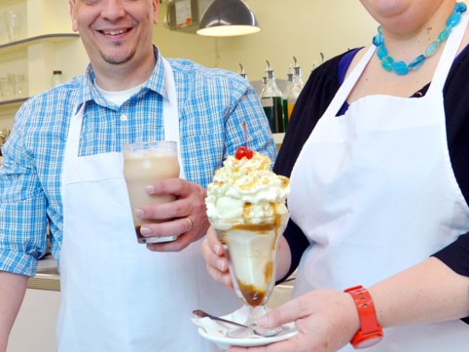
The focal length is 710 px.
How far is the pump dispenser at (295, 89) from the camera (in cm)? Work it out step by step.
Edge pixels: (294, 56), (288, 123)
Physical size across the view ≈ 31.3 cm
Size in the image = √((294 − 288)² + (123 − 56)²) = 67 px
Distance = focal length × physical size ÷ size in the image = 710 × 31.3 ÷ 67 = 331.7 cm
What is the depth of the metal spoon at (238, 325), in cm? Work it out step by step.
Edge pixels: (192, 314), (281, 333)
Physical size across the view ≈ 12.0 cm
Size in the image = √((281 − 192)² + (333 − 314)²) = 91 px
Distance = focal length × physical size ÷ size in the image = 710 × 12.0 ÷ 91 = 93.6 cm
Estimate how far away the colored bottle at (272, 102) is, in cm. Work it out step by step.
Edge pixels: (266, 61), (281, 133)
Physical size across the view ≈ 34.8 cm
Size in the image = √((281 − 266)² + (133 − 61)²) = 74 px
Distance = focal length × physical size ÷ size in the image = 710 × 34.8 ÷ 74 = 333.9 cm
